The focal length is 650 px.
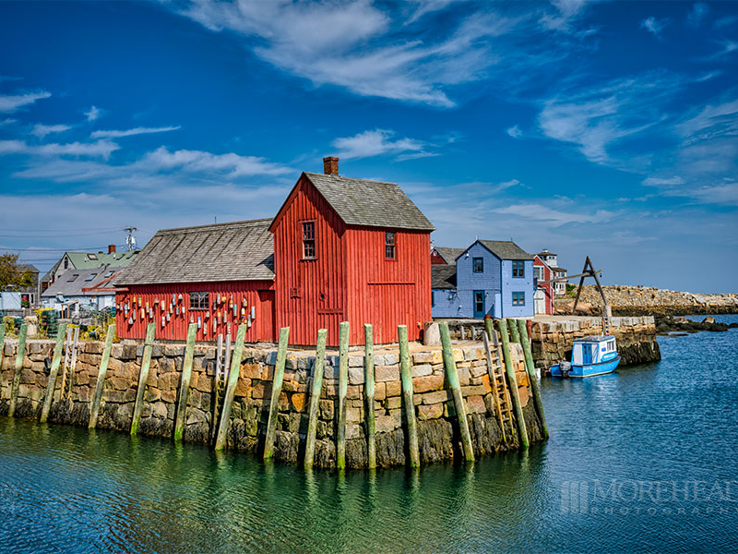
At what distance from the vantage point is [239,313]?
26812mm

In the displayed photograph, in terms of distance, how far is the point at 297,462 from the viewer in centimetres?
1746

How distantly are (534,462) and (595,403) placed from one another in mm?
12062

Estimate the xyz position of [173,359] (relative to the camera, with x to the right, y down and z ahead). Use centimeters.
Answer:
(-635, 269, 2127)

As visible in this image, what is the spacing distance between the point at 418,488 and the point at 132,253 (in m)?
63.6

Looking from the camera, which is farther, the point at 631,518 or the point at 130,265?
the point at 130,265

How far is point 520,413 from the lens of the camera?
1933 centimetres

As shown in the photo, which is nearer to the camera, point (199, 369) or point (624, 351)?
point (199, 369)

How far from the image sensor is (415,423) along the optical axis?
17.2 m

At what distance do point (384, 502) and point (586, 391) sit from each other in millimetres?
20720

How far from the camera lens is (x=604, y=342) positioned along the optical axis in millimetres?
40043

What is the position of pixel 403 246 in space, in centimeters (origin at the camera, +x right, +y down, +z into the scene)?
(133, -115, 2499)

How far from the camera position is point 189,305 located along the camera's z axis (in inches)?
1124

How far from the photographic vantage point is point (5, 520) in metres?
15.0

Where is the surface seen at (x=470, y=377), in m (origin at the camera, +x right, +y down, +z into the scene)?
(2.87, 2.84, 18.52)

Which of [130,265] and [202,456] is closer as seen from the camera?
[202,456]

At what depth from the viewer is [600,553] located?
13177 millimetres

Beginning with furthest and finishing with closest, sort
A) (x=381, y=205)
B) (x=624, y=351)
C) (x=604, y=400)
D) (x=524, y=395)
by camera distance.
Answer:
(x=624, y=351) → (x=604, y=400) → (x=381, y=205) → (x=524, y=395)

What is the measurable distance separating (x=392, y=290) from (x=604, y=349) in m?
20.8

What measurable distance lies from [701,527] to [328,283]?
13.8m

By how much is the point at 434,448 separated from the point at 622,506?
480 centimetres

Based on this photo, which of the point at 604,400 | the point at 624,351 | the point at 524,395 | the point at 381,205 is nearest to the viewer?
the point at 524,395

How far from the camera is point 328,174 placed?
26.8m
